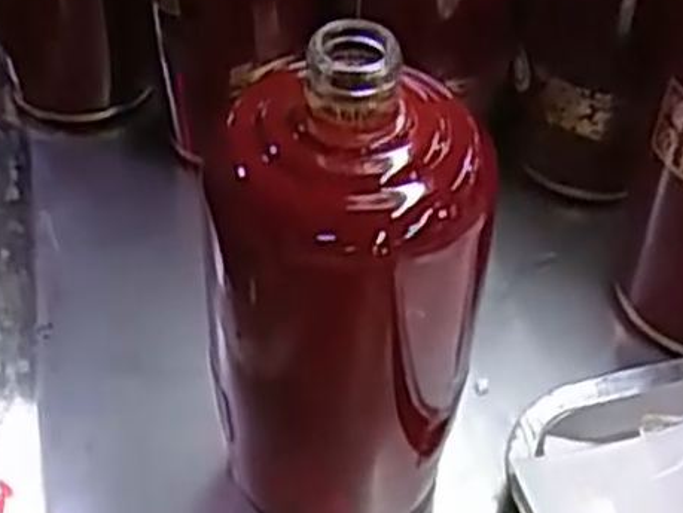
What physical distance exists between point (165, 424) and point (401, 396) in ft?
0.431

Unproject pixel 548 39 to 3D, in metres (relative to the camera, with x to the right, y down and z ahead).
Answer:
(0.098, -0.103, 0.520)

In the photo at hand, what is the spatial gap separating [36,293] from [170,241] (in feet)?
0.211

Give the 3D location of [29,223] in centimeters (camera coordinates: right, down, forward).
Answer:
(-14.3, -1.5, 50.1)

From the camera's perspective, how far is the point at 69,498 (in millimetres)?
416

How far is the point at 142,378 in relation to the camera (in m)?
0.456

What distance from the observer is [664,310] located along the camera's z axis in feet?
1.543

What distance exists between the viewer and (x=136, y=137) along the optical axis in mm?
562

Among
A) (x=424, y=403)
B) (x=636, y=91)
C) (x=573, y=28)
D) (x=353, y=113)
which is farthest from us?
(x=573, y=28)

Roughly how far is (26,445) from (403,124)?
21.8 cm

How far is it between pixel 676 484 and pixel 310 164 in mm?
203

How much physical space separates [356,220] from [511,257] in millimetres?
224

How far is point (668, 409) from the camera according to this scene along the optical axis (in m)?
0.423

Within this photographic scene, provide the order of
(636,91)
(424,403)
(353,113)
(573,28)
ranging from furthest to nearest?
(573,28), (636,91), (424,403), (353,113)

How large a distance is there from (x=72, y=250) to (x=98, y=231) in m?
0.016

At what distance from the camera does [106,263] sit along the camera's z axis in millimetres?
495

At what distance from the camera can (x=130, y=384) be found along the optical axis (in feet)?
1.490

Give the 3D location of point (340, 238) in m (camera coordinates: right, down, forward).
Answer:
(0.000, -0.005, 0.293)

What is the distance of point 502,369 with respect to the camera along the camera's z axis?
460mm

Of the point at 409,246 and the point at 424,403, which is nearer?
the point at 409,246

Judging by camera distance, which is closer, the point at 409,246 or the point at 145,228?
the point at 409,246

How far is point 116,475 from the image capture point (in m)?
0.423

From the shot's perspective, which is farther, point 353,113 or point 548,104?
point 548,104
